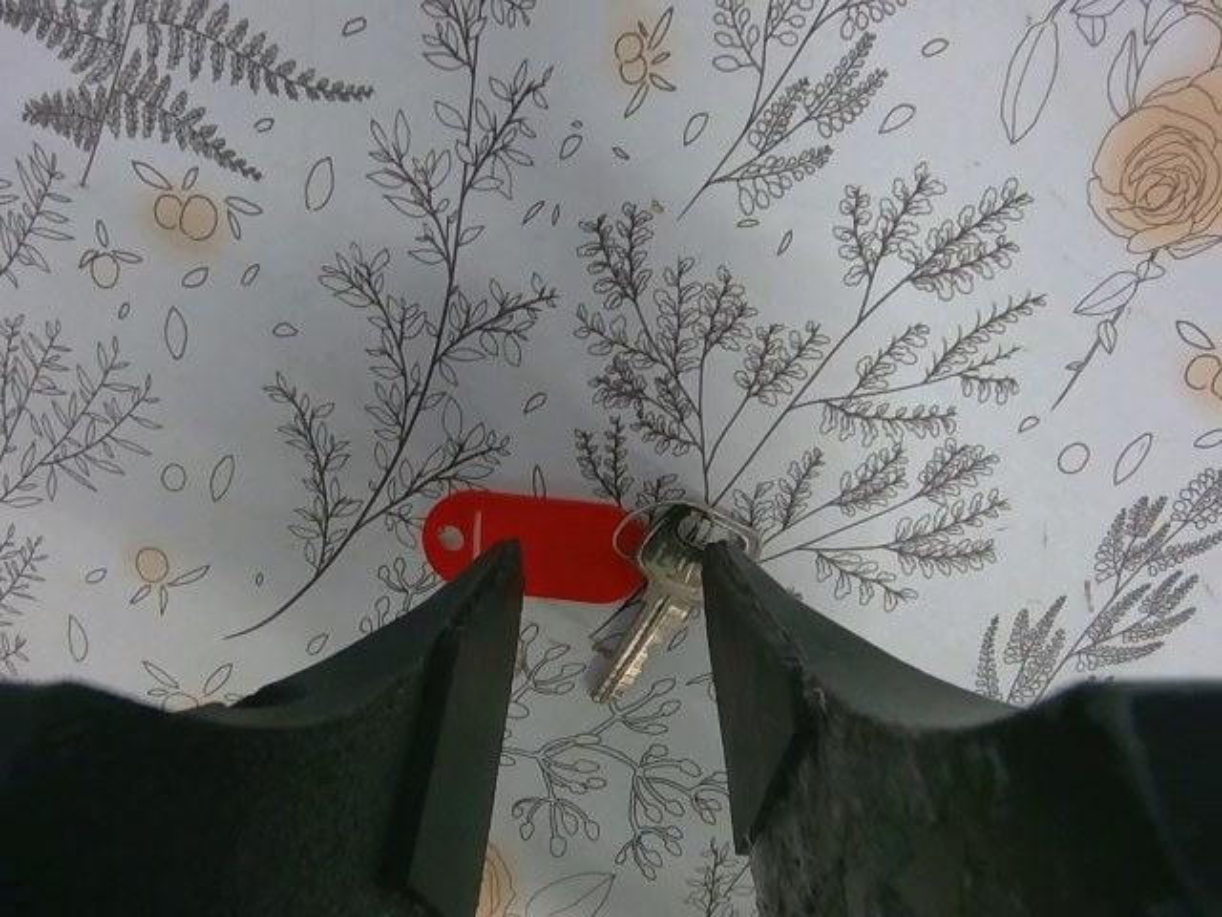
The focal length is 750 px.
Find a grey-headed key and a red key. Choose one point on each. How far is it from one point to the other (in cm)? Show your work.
Grey-headed key: at (669, 554), depth: about 15.6 cm
Red key: at (566, 535), depth: about 15.8 cm
Gap across the image: about 2.2 cm
Depth gap = 15.8 - 15.6 = 0.2 cm
Total distance = sqrt(gap across the image^2 + depth gap^2) = sqrt(2.2^2 + 0.2^2) = 2.2 cm
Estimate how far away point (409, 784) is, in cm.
7.0
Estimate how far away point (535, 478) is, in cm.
15.8
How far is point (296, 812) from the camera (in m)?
0.05
